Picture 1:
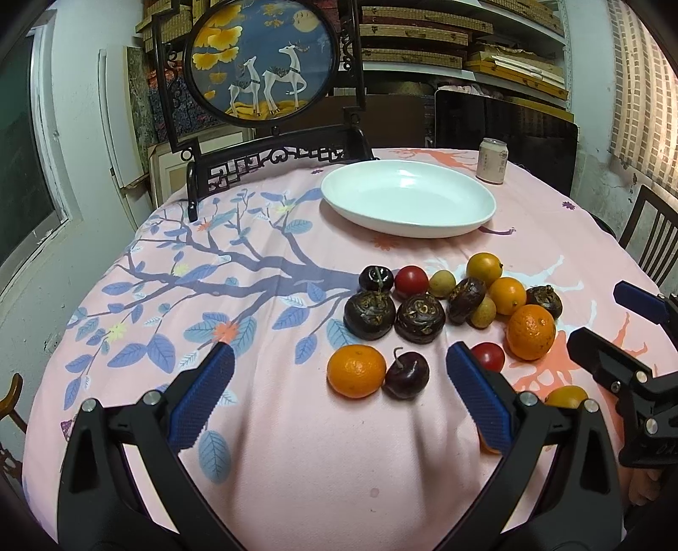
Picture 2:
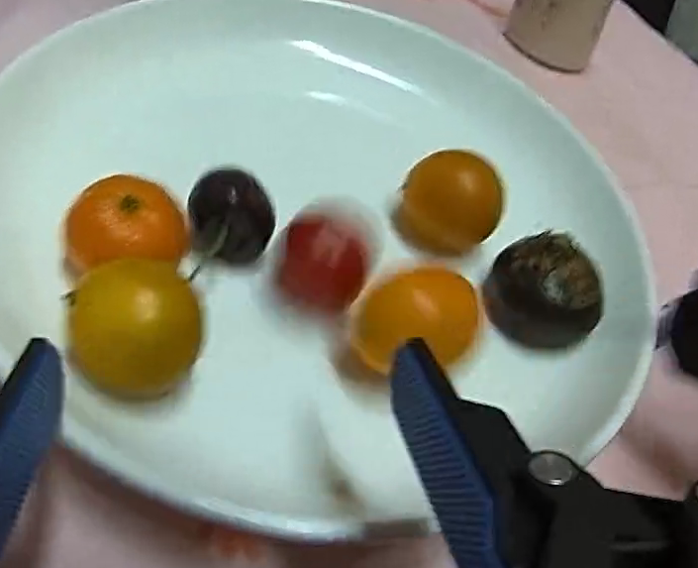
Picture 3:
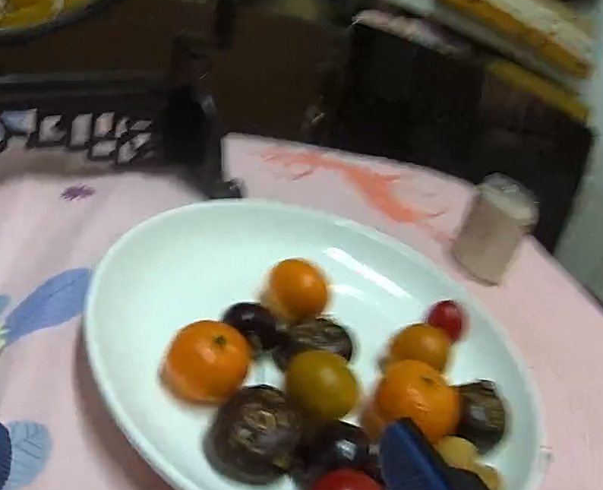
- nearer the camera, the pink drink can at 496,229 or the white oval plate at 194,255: The white oval plate.
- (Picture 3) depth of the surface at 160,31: 37.3 inches.
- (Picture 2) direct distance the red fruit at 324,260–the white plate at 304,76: 5.4 inches.
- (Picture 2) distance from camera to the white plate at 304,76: 11.0 inches.
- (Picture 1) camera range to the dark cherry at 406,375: 5.9 inches.
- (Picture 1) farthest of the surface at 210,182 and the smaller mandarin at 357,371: The surface at 210,182.
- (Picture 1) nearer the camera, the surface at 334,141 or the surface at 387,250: The surface at 387,250.
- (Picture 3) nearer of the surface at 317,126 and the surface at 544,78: The surface at 317,126.
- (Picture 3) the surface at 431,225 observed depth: 20.1 inches.
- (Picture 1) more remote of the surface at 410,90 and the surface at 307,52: The surface at 410,90.
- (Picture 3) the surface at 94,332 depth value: 6.8 inches.
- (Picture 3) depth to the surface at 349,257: 13.4 inches.
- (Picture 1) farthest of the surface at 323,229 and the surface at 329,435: The surface at 323,229.
